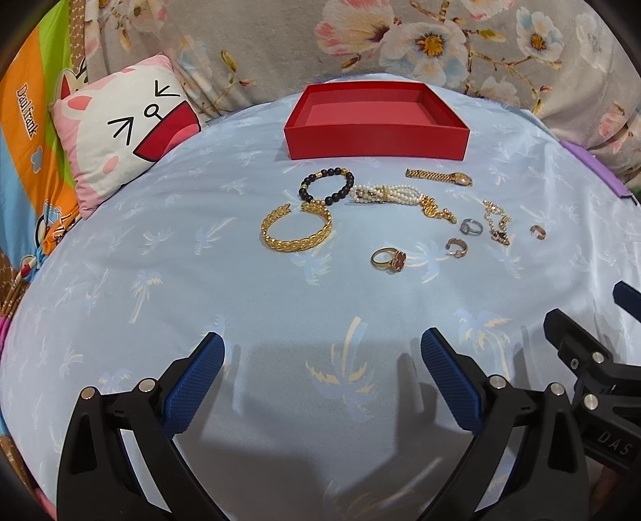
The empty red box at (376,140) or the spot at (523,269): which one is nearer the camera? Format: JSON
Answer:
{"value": "spot at (523,269)"}
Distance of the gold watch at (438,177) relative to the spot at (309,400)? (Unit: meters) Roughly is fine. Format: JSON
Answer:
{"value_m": 0.25}
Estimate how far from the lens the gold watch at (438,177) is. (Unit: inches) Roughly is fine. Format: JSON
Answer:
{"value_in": 10}
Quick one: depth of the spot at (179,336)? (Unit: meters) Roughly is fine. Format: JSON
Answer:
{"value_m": 0.14}
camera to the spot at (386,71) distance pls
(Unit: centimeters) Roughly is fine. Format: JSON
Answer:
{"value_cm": 44}
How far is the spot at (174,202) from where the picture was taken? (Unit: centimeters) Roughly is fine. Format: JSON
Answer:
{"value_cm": 28}
